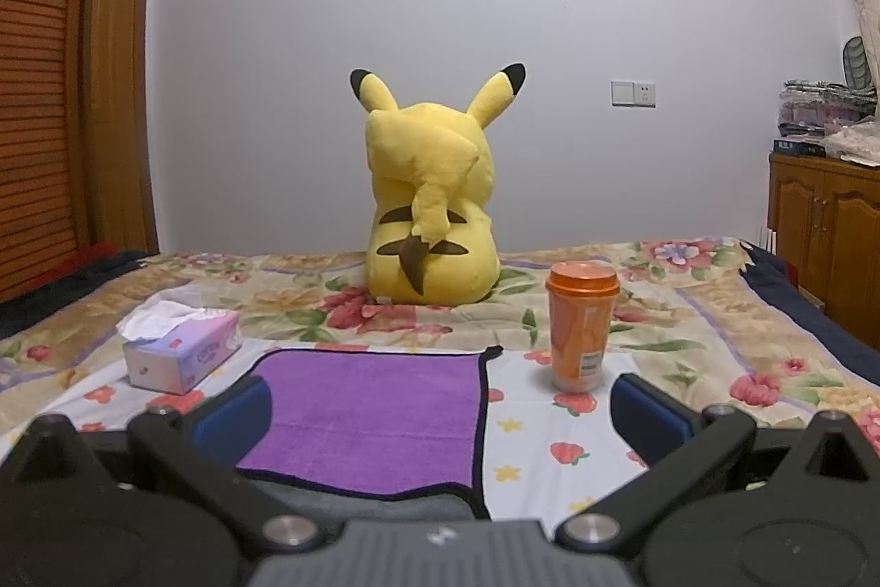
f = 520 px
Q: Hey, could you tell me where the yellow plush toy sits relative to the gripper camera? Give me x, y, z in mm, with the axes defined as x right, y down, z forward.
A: (-24, -15, 867)
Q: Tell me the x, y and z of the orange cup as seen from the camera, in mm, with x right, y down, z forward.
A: (142, 30, 525)
